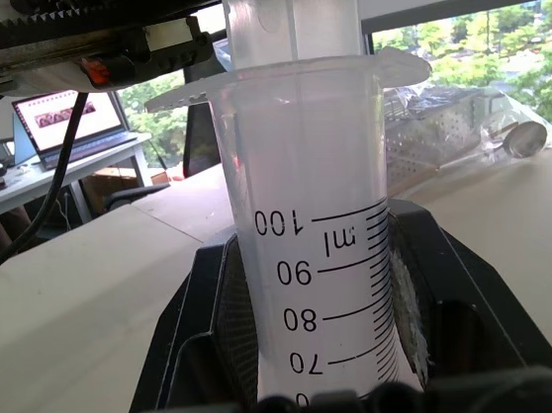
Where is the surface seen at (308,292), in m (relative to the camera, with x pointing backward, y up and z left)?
(-0.078, -0.017, -0.006)

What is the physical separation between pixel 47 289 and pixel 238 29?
403 mm

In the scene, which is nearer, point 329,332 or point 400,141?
point 329,332

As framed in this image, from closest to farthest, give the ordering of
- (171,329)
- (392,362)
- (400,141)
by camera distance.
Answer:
(171,329), (392,362), (400,141)

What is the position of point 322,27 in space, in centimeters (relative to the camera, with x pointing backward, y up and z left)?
(-7.4, 3.4, -0.9)

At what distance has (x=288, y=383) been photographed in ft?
0.287

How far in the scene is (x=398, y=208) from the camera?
0.087 meters

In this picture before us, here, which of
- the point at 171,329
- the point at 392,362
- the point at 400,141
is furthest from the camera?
the point at 400,141

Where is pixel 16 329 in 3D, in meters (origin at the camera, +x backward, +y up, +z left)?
(-0.328, -0.106, 0.224)

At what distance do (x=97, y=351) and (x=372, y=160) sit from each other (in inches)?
11.25

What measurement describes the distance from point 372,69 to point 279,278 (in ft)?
0.146

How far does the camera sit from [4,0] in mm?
111

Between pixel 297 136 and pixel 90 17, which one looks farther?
pixel 90 17

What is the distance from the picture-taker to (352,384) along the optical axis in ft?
0.277

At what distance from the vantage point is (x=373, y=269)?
0.081 metres

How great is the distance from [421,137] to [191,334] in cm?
41.2

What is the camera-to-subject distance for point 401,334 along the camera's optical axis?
0.085 metres

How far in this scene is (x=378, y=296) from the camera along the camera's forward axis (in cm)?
8.3

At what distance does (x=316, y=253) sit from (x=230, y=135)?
0.029m

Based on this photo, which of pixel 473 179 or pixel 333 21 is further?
pixel 473 179

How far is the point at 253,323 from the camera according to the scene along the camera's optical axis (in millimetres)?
88

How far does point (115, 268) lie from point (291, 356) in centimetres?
37.6

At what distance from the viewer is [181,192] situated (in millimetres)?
635
